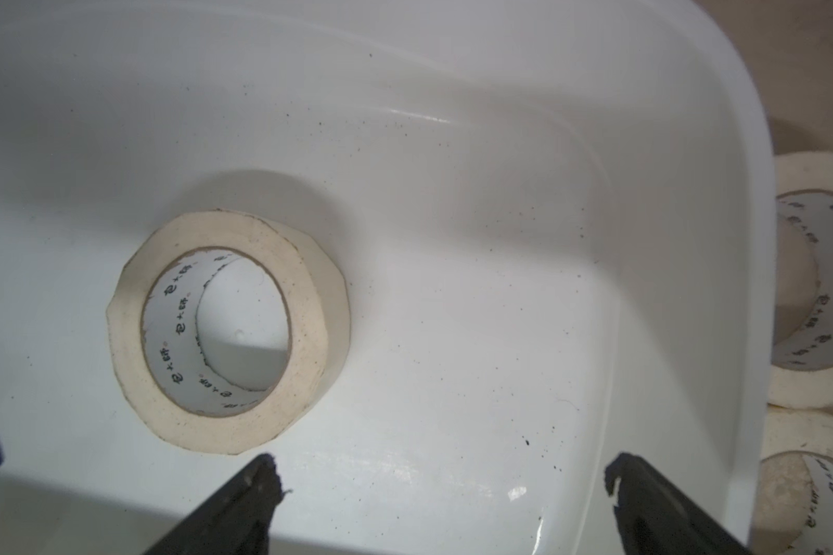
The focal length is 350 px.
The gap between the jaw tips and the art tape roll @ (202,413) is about 6.1in.
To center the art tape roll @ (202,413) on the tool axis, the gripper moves 5.0in left and 2.0in down.
